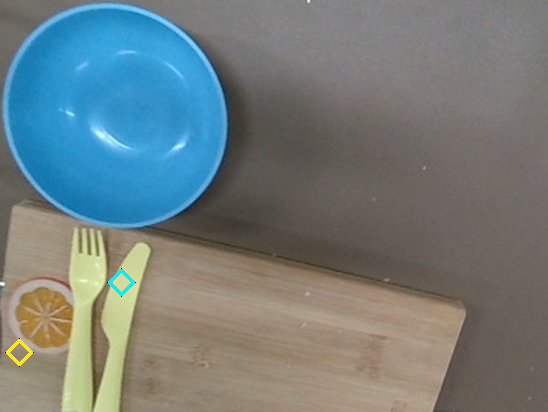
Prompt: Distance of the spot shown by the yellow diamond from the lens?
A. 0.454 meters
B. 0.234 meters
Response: A

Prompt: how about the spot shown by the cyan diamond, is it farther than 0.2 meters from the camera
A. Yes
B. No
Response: A

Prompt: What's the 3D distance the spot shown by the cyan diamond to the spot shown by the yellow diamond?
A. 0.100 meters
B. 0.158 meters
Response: A

